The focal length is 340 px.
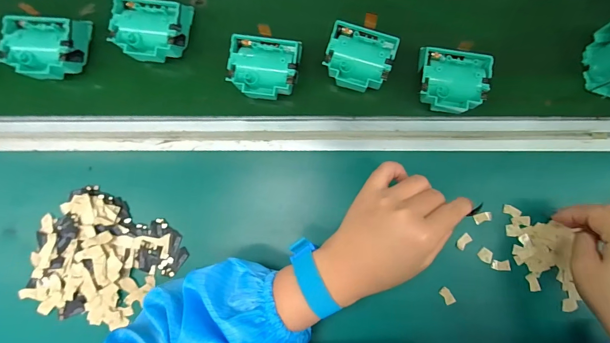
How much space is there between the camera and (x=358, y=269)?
0.277 m

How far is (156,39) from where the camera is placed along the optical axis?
0.402 m

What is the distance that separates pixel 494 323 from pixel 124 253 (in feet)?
1.432

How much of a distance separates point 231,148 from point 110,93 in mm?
198

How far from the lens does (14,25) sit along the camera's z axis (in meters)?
0.419

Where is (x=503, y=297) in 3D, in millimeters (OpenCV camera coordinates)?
(231, 147, 374)

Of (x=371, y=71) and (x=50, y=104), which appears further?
(x=50, y=104)

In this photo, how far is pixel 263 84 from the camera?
1.272 feet

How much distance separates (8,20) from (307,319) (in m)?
0.466

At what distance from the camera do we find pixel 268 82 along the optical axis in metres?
0.385

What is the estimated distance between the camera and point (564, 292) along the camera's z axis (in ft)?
1.179

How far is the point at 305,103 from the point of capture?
441mm

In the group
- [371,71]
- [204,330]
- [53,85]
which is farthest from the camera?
[53,85]

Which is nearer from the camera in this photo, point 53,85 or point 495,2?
point 495,2

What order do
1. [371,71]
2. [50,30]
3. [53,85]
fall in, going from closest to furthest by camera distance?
[371,71], [50,30], [53,85]

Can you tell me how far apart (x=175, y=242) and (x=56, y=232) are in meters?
0.138

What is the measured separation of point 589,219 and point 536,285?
103mm

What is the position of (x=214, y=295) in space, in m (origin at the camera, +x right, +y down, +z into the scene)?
(-0.076, 0.106, 0.292)

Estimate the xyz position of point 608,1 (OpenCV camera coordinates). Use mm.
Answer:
(354, -198, 377)

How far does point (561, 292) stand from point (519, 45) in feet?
0.964

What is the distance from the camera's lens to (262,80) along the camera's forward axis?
1.268 feet

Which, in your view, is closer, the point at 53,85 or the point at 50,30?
the point at 50,30

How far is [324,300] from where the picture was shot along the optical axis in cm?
28.4
